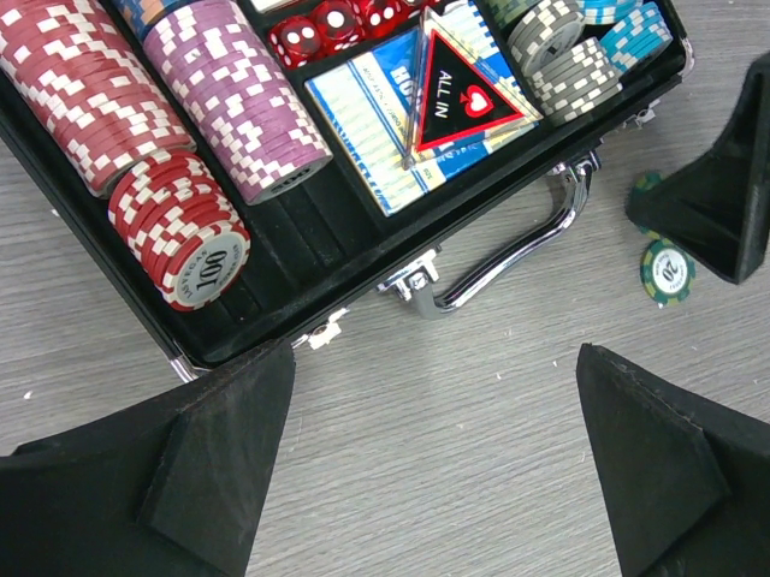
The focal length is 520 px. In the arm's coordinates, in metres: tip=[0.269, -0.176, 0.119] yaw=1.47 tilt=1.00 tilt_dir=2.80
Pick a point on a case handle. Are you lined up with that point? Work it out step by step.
Case handle: at (412, 281)
Spot straight below the gripper: (357, 344)
Gap right in the picture ≈ 0.016 m
Gap up in the picture ≈ 0.028 m
Picture right, in the arm's axes = (cos(yaw), sin(yaw)) = (cos(1.47), sin(1.47)) = (0.101, 0.995)
Picture up, in the arm's axes = (-sin(yaw), cos(yaw)) = (-0.995, 0.101)
Move = gap right * picture right + gap up * picture up = 0.016 * (0.101, 0.995) + 0.028 * (-0.995, 0.101) = (-0.026, 0.019) m
Goal = tip + move = (0.269, -0.176) + (-0.026, 0.019) = (0.243, -0.157) m
Distance to move = sqrt((-0.026)^2 + 0.019^2) = 0.032 m
Lined up (within 0.02 m)? 0.032 >= 0.02, so no
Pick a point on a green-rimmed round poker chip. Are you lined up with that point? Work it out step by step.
Green-rimmed round poker chip: at (667, 265)
Spot straight below the gripper: (357, 344)
Gap right in the picture ≈ 0.184 m
Gap up in the picture ≈ 0.046 m
Picture right, in the arm's axes = (cos(yaw), sin(yaw)) = (cos(1.47), sin(1.47)) = (0.101, 0.995)
Picture up, in the arm's axes = (-sin(yaw), cos(yaw)) = (-0.995, 0.101)
Move = gap right * picture right + gap up * picture up = 0.184 * (0.101, 0.995) + 0.046 * (-0.995, 0.101) = (-0.027, 0.188) m
Goal = tip + move = (0.269, -0.176) + (-0.027, 0.188) = (0.242, 0.012) m
Distance to move = sqrt((-0.027)^2 + 0.188^2) = 0.190 m
Lined up (within 0.02 m)? 0.190 >= 0.02, so no
